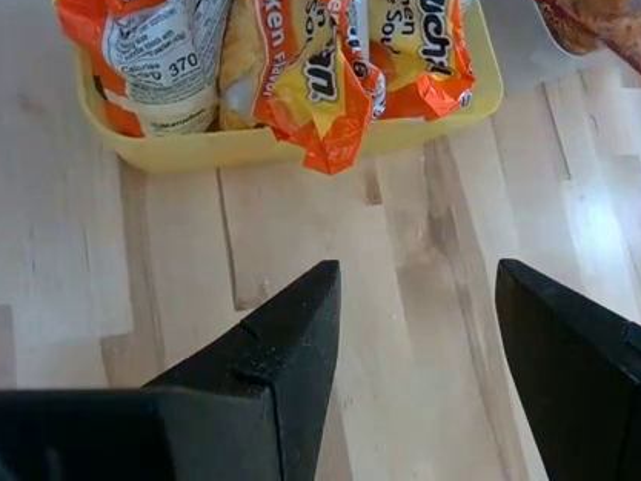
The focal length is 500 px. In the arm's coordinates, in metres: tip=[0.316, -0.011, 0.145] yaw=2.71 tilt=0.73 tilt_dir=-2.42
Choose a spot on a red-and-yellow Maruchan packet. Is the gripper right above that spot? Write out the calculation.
Red-and-yellow Maruchan packet: at (418, 45)
Going straight down, the gripper lands at: (299, 326)
Error right in the image ~ 0.033 m
Error up in the image ~ 0.118 m
Image right, in the arm's axes = (cos(yaw), sin(yaw)) = (cos(2.71), sin(2.71)) = (-0.908, 0.418)
Image up, in the arm's axes = (-sin(yaw), cos(yaw)) = (-0.418, -0.908)
Move = error right * image right + error up * image up = 0.033 * (-0.908, 0.418) + 0.118 * (-0.418, -0.908) = (-0.079, -0.093) m
Target = tip + move = (0.316, -0.011) + (-0.079, -0.093) = (0.237, -0.104) m
Distance to move = sqrt((-0.079)**2 + (-0.093)**2) = 0.122 m
Lined up (within 0.02 m)? 0.122 >= 0.02, so no
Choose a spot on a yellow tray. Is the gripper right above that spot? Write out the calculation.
Yellow tray: at (182, 152)
Going straight down, the gripper lands at: (299, 326)
Error right in the image ~ -0.061 m
Error up in the image ~ 0.065 m
Image right, in the arm's axes = (cos(yaw), sin(yaw)) = (cos(2.71), sin(2.71)) = (-0.908, 0.418)
Image up, in the arm's axes = (-sin(yaw), cos(yaw)) = (-0.418, -0.908)
Move = error right * image right + error up * image up = -0.061 * (-0.908, 0.418) + 0.065 * (-0.418, -0.908) = (0.028, -0.085) m
Target = tip + move = (0.316, -0.011) + (0.028, -0.085) = (0.344, -0.096) m
Distance to move = sqrt(0.028**2 + (-0.085)**2) = 0.089 m
Lined up (within 0.02 m)? 0.089 >= 0.02, so no
